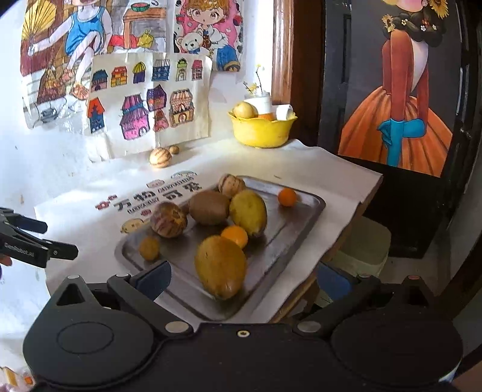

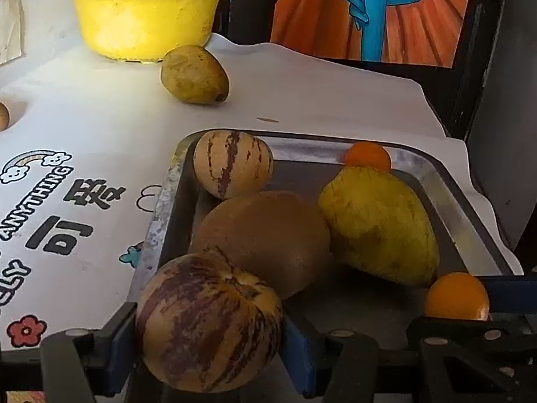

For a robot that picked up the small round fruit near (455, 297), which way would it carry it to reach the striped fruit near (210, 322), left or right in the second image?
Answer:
left
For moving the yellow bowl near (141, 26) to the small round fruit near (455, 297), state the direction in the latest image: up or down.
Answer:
down
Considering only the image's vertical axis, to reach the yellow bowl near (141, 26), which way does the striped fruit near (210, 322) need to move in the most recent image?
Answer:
up
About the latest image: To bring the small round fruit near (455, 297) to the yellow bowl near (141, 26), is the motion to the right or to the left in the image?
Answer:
left
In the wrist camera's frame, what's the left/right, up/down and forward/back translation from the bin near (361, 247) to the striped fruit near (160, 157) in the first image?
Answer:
581 millimetres to the left, 246 millimetres up and 169 millimetres back
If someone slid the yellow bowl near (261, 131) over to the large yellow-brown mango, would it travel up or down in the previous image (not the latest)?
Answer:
down
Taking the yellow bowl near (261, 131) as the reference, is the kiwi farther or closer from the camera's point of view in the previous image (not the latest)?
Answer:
closer
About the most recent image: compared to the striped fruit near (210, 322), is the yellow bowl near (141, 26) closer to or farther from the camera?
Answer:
farther
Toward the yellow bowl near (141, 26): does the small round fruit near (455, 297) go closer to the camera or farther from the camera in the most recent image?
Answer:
farther
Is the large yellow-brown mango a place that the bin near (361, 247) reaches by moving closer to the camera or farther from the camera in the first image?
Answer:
closer
